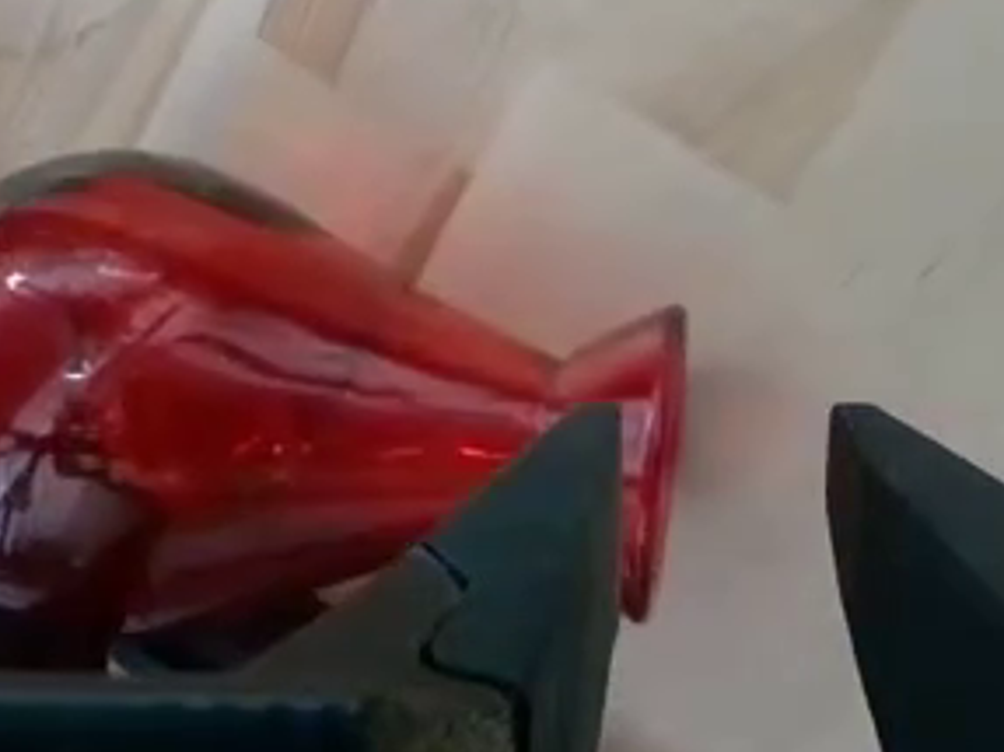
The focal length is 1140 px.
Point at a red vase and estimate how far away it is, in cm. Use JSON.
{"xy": [197, 417], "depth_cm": 14.4}
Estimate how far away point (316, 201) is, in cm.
19.2
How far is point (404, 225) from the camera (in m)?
0.188
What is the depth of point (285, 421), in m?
0.146
